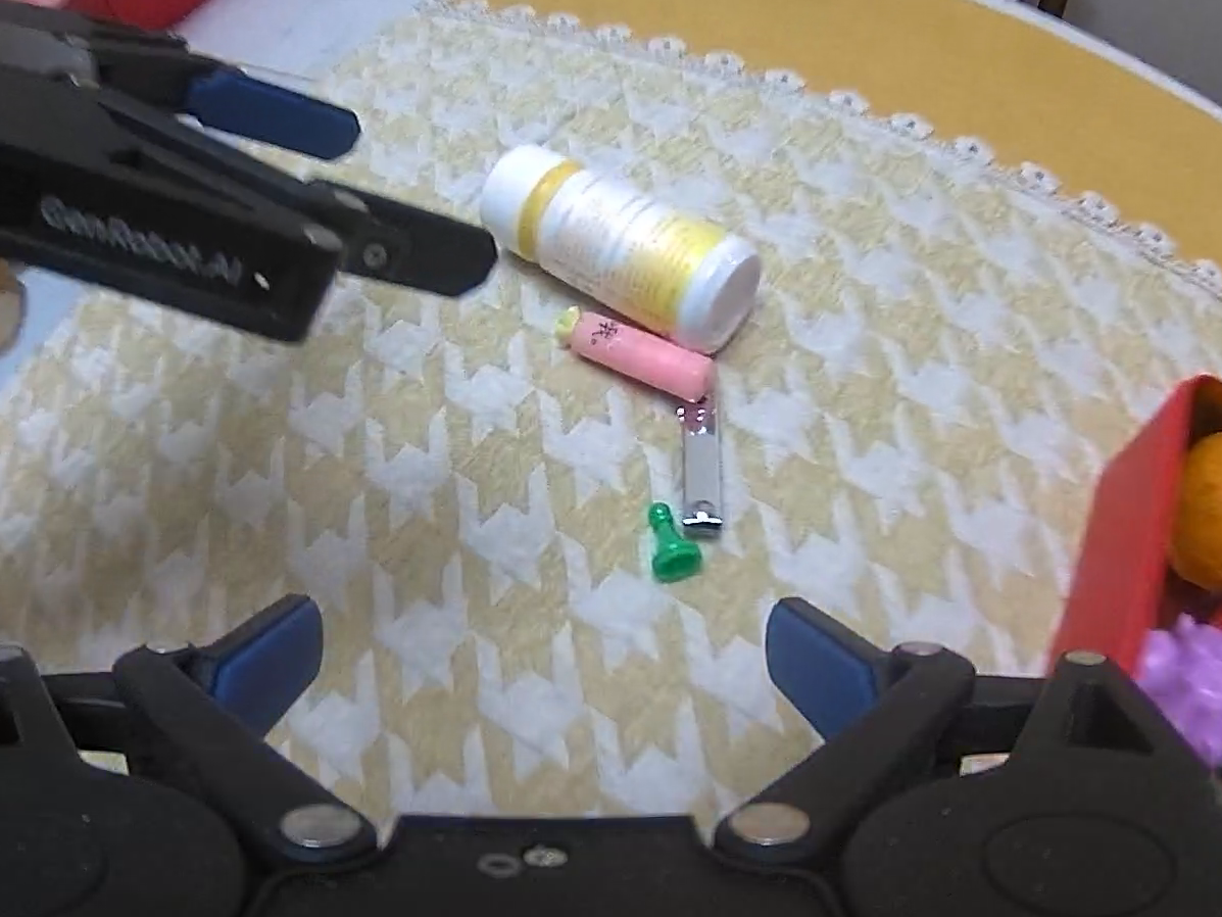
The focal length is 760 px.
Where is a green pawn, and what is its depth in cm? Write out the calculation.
Location: (679, 554)
Endpoints: (673, 514), (678, 580)
Apparent size = √((678 − 673)² + (580 − 514)²) = 66 px
Real size ≈ 2.2 cm
Depth = focal length × real size ÷ apparent size = 760 × 2.2 ÷ 66 = 25.3 cm
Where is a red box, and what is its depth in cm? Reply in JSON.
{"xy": [1127, 591], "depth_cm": 16.5}
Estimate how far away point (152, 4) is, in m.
0.503
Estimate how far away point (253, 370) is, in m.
0.315
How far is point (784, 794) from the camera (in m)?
0.061
